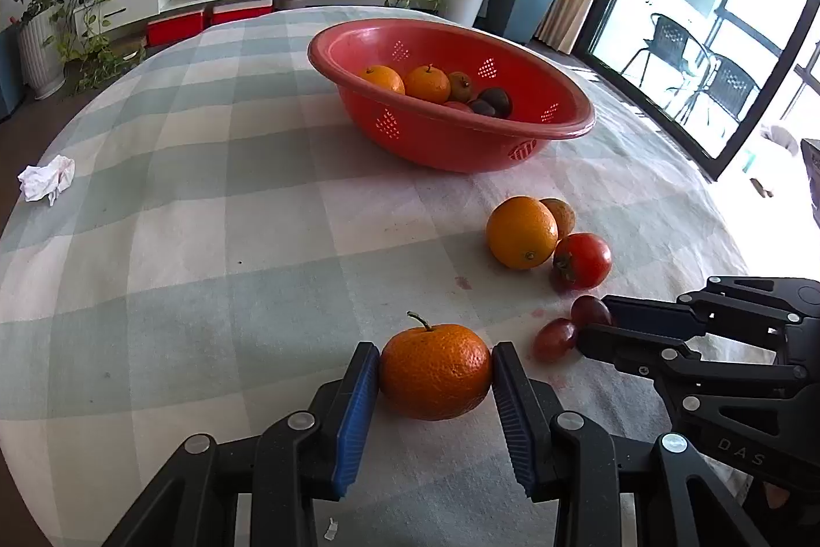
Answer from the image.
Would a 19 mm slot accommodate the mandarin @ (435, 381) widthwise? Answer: No
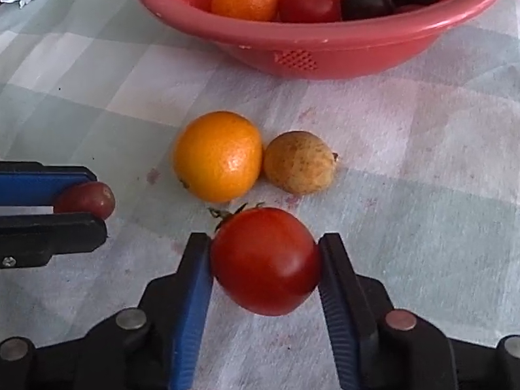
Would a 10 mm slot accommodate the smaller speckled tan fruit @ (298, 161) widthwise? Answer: No
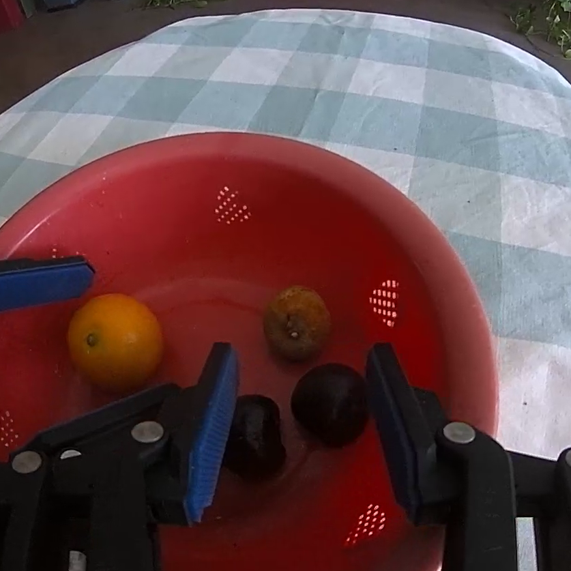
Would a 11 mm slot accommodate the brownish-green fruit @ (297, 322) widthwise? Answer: No
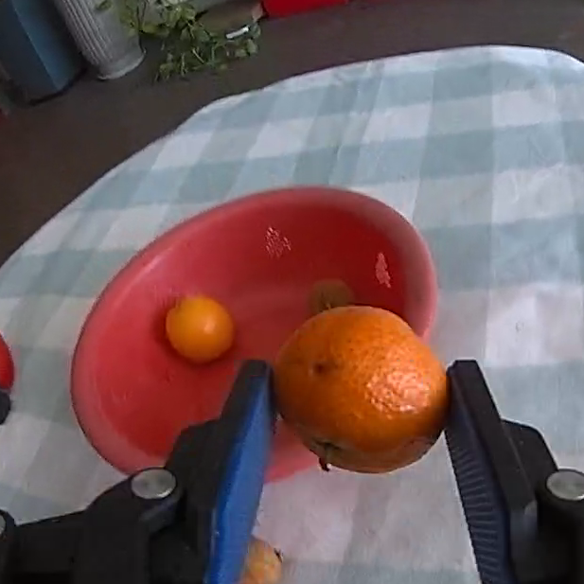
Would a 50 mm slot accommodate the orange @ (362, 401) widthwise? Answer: Yes
